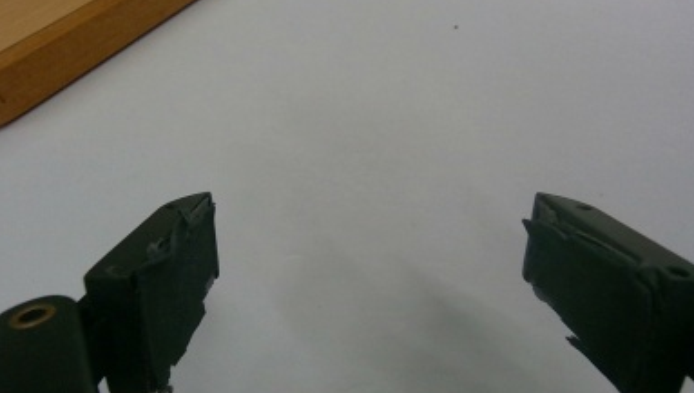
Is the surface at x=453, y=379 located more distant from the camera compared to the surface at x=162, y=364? yes
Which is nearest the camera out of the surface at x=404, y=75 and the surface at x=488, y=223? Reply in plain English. The surface at x=488, y=223 is closer.
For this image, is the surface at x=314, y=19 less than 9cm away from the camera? no
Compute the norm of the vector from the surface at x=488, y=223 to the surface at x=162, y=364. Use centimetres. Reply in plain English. The distance is about 11.3cm.
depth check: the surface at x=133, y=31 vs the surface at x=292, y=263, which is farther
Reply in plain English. That would be the surface at x=133, y=31.
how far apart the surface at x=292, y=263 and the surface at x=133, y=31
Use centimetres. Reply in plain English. The distance is about 13.8cm.
